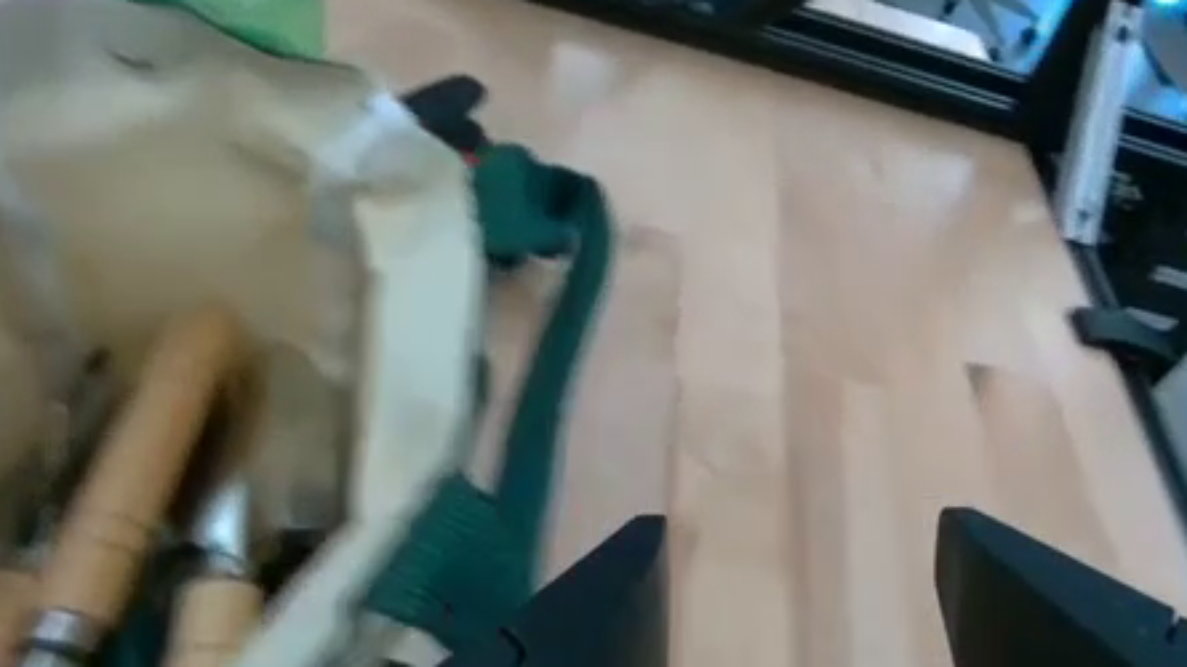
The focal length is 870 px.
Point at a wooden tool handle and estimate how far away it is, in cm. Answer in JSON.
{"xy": [126, 492], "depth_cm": 18.8}
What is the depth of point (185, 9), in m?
0.183
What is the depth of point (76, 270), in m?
0.203
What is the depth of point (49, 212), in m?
0.191
